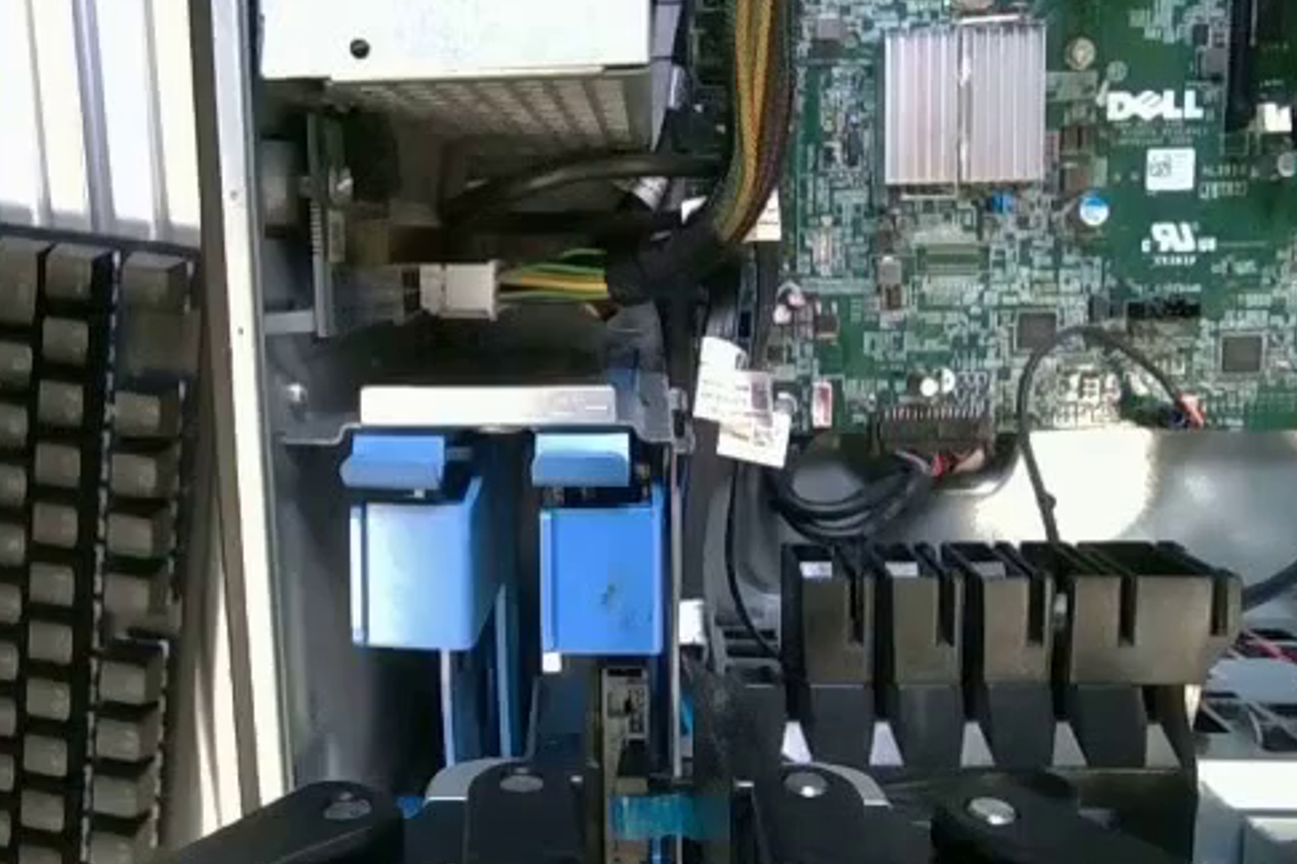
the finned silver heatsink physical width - 1.7 in.
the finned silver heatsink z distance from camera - 11.6 in.
